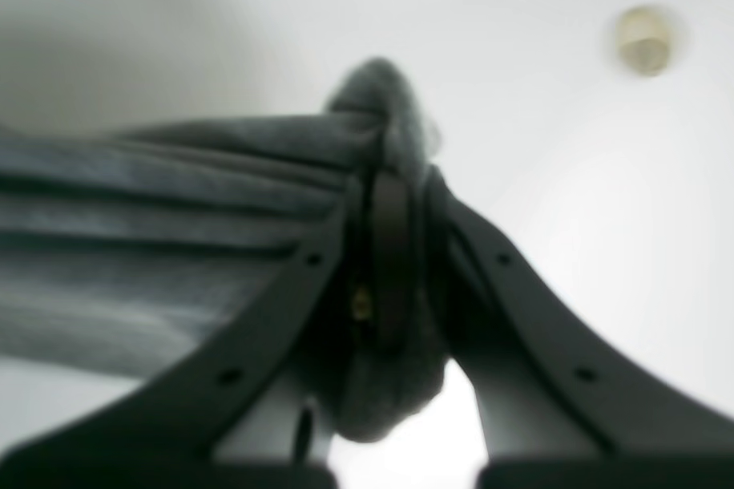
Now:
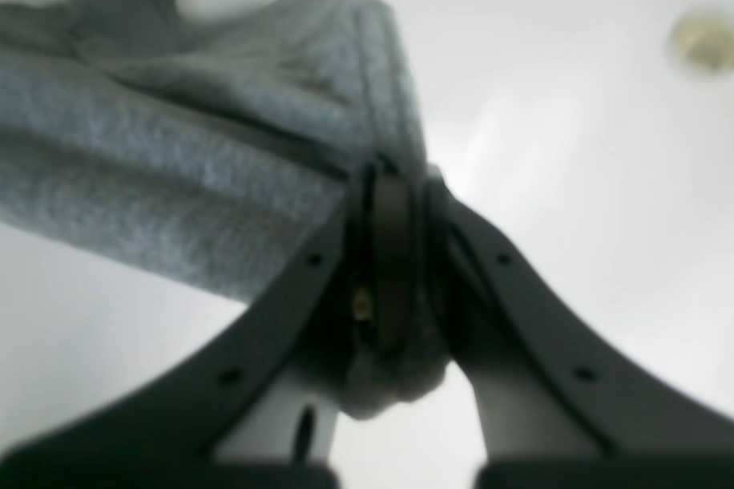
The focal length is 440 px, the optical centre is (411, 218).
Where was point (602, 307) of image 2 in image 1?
hidden
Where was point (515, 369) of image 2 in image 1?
on the gripper
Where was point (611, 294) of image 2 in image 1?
hidden
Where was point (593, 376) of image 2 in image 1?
on the gripper
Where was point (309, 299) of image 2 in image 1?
on the gripper
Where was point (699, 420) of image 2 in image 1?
on the gripper
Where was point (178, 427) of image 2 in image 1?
on the gripper
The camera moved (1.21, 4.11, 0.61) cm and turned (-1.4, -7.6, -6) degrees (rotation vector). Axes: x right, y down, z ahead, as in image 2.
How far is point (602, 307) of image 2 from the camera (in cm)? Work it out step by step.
In image 1: hidden, so can't triangulate
Estimated depth ~ 33.5 cm
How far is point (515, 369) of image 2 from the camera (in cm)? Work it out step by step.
In image 1: it moves with the camera, so can't triangulate
Estimated depth ~ 6.7 cm
